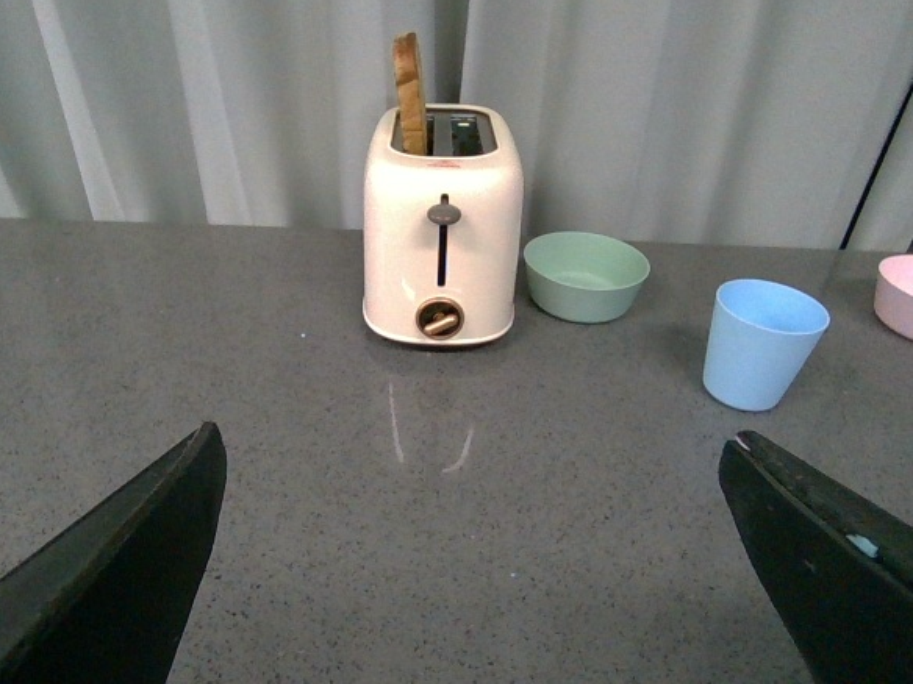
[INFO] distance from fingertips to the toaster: 36.5 cm
